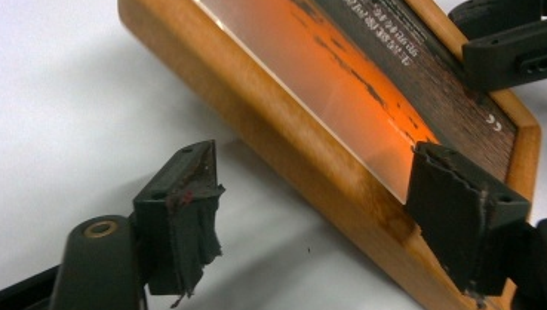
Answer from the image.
Of pixel column 116, row 82 and pixel column 196, row 37, the camera is closer to pixel column 196, row 37.
Pixel column 122, row 131 and pixel column 105, row 20 differ in depth, and the closer of them is pixel column 122, row 131.
Subtracting the depth of pixel column 197, row 218 from that of pixel column 350, row 217 gives 2.3 centimetres.
Pixel column 395, row 120 and pixel column 122, row 131 are 10.8 centimetres apart.
